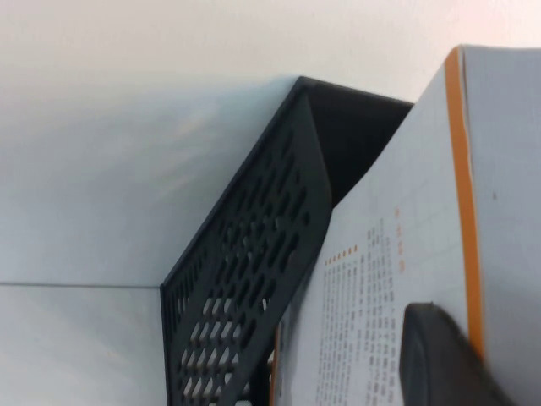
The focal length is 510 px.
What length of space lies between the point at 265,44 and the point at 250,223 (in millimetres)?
109

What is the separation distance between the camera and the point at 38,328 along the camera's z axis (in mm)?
436

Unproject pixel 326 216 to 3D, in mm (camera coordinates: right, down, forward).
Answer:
(27, 3, 234)

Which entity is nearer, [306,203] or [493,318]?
[493,318]

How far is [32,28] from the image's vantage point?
0.783 feet

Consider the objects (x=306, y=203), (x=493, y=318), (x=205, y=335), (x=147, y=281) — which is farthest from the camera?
(x=147, y=281)

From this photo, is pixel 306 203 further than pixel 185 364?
No

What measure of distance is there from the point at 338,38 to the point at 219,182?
131 millimetres

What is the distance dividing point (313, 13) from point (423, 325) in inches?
7.75

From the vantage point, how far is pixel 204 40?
0.26 metres

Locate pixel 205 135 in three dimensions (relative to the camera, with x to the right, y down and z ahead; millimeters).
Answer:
(-38, -46, 315)

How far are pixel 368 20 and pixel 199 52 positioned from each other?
0.09 m

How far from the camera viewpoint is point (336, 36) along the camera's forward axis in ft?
0.88

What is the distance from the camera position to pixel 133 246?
1.384 feet

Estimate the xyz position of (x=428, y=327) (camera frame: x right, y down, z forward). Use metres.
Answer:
(0.030, 0.022, 0.097)

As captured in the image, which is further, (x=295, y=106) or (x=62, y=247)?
(x=62, y=247)

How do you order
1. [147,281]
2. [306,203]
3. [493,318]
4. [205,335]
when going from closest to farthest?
[493,318]
[306,203]
[205,335]
[147,281]

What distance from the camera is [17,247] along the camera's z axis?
0.40 meters

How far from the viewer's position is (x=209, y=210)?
0.38 meters

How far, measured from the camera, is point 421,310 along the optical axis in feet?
0.35

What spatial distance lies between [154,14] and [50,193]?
165mm

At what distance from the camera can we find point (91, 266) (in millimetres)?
444

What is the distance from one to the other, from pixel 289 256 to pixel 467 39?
0.511 feet
